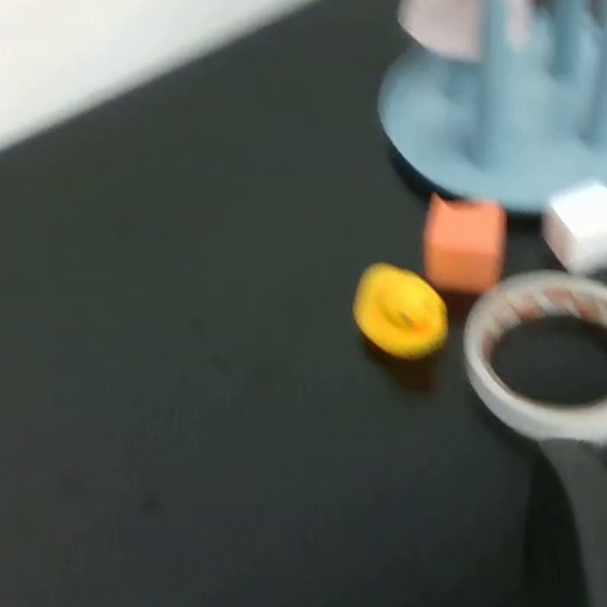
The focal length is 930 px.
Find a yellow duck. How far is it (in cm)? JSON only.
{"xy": [399, 311], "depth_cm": 50.5}
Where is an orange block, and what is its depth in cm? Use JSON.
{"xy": [463, 232], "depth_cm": 53.6}
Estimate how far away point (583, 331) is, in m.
0.518
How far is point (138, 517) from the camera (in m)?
0.470
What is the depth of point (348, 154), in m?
0.634
